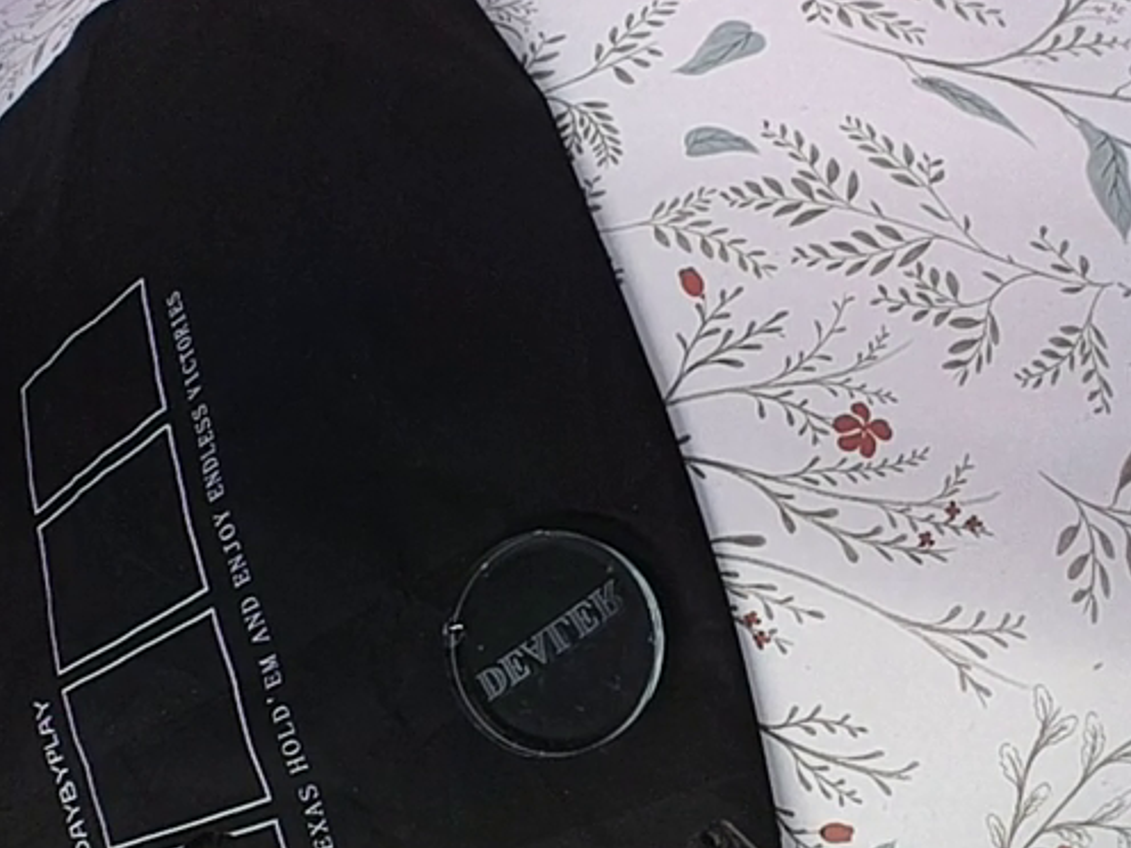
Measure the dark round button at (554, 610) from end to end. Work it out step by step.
Real size ≈ 6.0 cm
Edge pixels: (554, 532), (554, 755)
Apparent size = 755 - 532 = 223 px
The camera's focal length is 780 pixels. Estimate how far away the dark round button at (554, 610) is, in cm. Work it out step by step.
Depth = focal length * real size / apparent size = 780 * 6.0 / 223 = 21.0 cm
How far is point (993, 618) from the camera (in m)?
0.16
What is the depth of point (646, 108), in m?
0.23
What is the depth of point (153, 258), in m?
0.32
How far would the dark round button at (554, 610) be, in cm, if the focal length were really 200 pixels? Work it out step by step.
Depth = focal length * real size / apparent size = 200 * 6.0 / 223 = 5.4 cm
